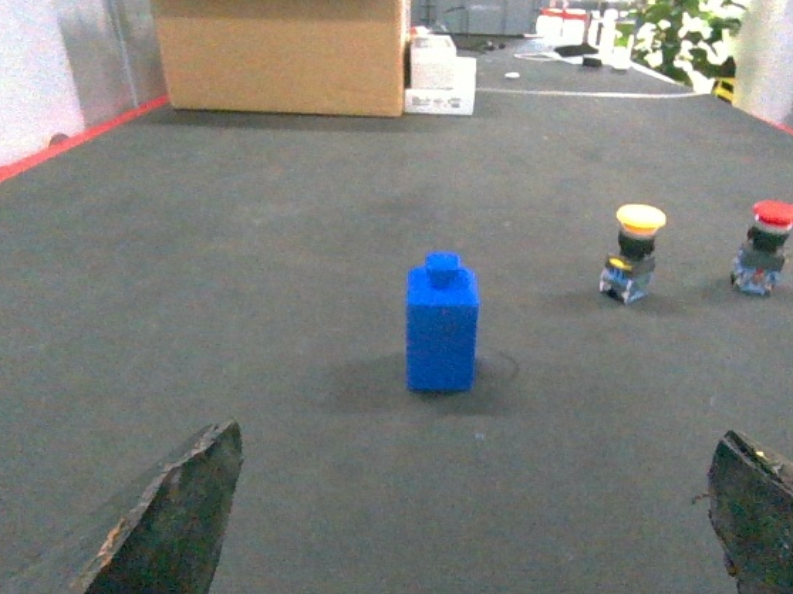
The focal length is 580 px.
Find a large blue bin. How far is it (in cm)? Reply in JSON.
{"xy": [441, 300], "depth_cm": 36.5}
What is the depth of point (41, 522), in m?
0.305
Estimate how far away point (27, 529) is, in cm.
30.2
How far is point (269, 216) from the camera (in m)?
0.677
